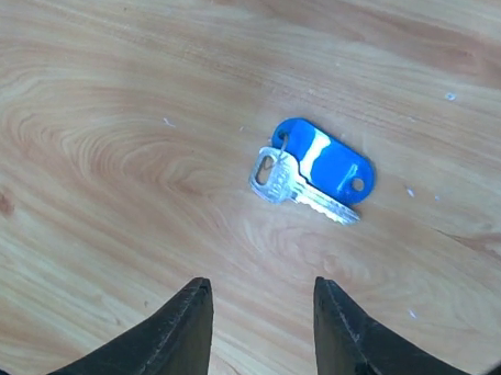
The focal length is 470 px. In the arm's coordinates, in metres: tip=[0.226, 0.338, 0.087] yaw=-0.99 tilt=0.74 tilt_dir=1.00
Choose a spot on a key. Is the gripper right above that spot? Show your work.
Key: at (291, 188)
Going straight down, the gripper lands at: (309, 240)
Gap right in the picture ≈ -0.007 m
Gap up in the picture ≈ 0.024 m
Picture right, in the arm's axes = (cos(yaw), sin(yaw)) = (cos(-0.99), sin(-0.99)) = (0.549, -0.836)
Picture up, in the arm's axes = (-sin(yaw), cos(yaw)) = (0.836, 0.549)
Move = gap right × picture right + gap up × picture up = -0.007 × (0.549, -0.836) + 0.024 × (0.836, 0.549) = (0.016, 0.019) m
Target = tip + move = (0.226, 0.338) + (0.016, 0.019) = (0.242, 0.357) m
Length of the move = √(0.016² + 0.019²) = 0.025 m
Lined up (within 0.02 m)? 0.025 ≥ 0.02, so no
